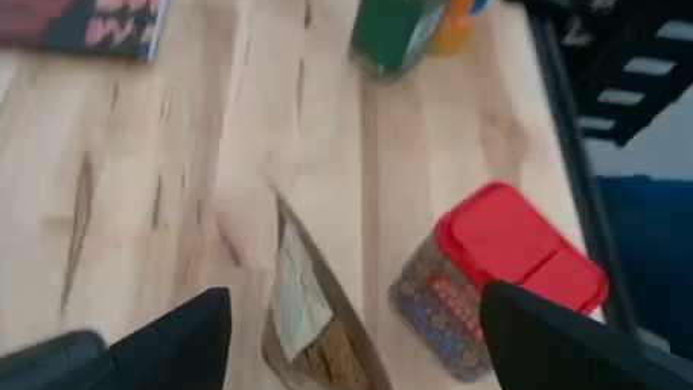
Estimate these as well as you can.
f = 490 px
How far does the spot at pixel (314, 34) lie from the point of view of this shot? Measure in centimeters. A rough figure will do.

Roughly 36 centimeters.

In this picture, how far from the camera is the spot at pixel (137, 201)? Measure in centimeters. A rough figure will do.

Roughly 27 centimeters.

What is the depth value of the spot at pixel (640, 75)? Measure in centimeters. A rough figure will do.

Roughly 53 centimeters.

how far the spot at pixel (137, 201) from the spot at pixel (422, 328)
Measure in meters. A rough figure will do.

Roughly 0.17 meters.

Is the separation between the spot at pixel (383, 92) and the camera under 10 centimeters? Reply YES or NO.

NO.

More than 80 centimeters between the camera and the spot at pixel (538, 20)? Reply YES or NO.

NO.

